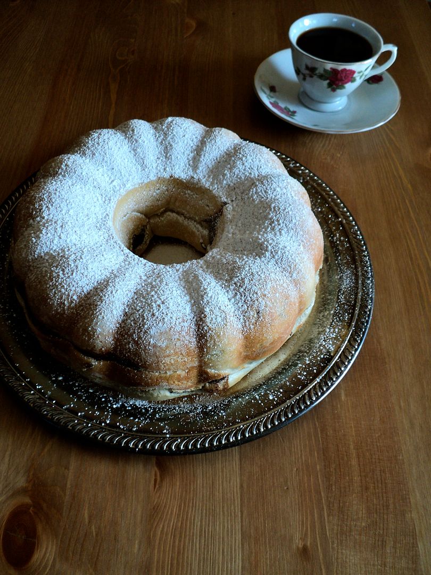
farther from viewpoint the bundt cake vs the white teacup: The white teacup
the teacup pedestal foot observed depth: 73.1 cm
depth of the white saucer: 72.6 cm
